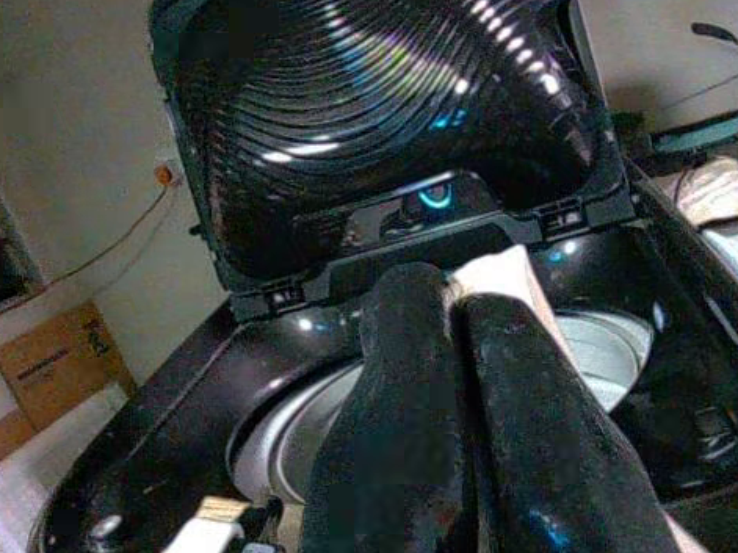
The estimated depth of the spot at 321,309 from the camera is 79.5 centimeters.
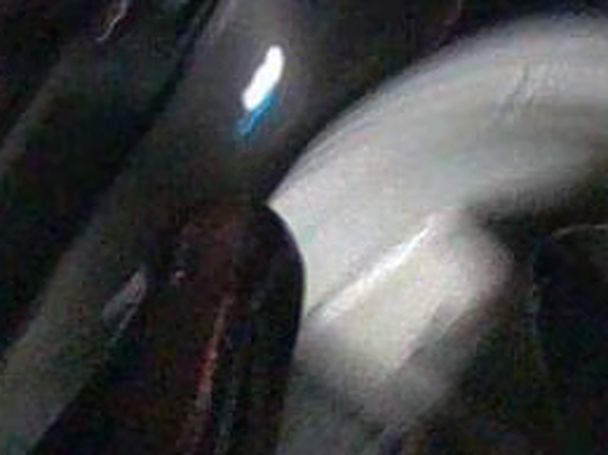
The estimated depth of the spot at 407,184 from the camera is 52.0 centimeters.
